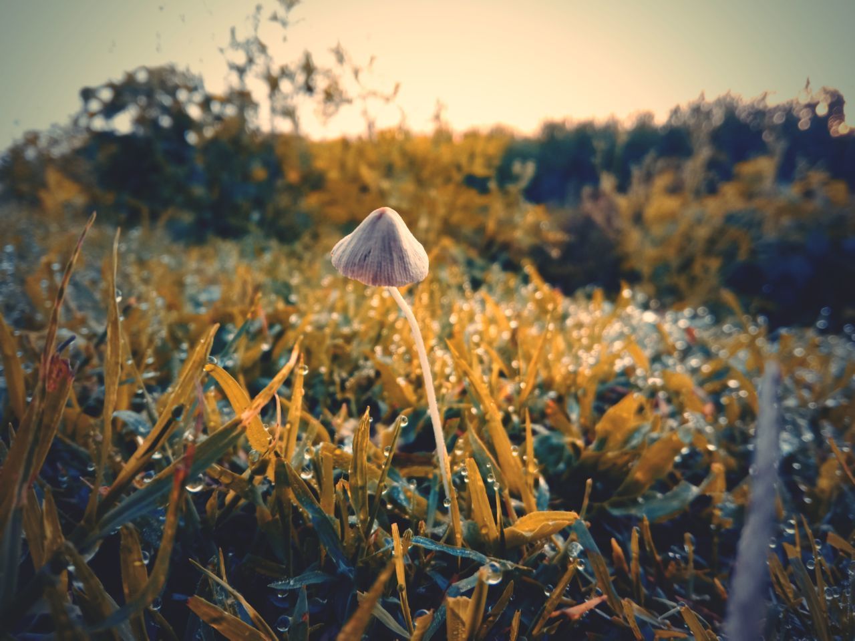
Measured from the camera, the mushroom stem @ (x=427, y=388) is 0.129m away.
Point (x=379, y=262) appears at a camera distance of 0.122m.
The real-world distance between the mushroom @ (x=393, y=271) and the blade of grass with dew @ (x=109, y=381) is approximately 0.067m.
